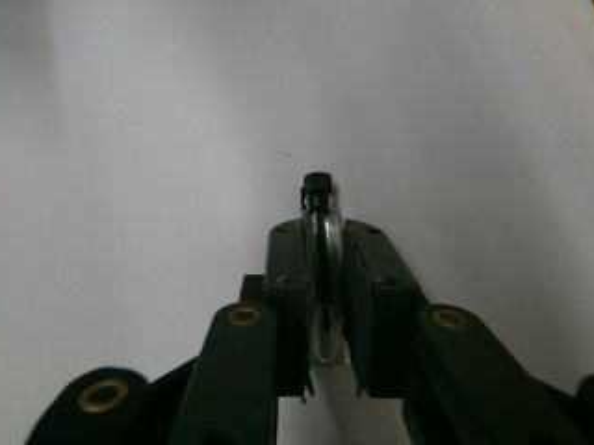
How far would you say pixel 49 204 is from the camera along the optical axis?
0.399ft

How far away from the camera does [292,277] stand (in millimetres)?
76

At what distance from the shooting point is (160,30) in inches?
5.44

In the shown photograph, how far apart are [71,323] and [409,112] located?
0.119 m

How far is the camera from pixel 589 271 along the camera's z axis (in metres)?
0.115

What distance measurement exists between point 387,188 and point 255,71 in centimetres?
5.8

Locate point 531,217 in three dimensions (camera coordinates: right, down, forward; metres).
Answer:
(0.068, -0.001, 0.119)

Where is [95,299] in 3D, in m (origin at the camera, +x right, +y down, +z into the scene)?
(-0.058, 0.022, 0.114)

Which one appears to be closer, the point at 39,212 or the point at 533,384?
the point at 533,384

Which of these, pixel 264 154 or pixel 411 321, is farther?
pixel 264 154

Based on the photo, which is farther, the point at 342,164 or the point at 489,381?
the point at 342,164

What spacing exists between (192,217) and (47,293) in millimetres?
47

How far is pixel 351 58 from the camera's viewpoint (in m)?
0.134

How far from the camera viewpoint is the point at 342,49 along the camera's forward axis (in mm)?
135

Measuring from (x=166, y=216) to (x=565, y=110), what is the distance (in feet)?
0.420

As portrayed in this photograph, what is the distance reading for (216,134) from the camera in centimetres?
12.7

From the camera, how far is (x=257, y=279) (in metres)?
0.089

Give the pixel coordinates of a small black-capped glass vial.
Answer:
[322,269]
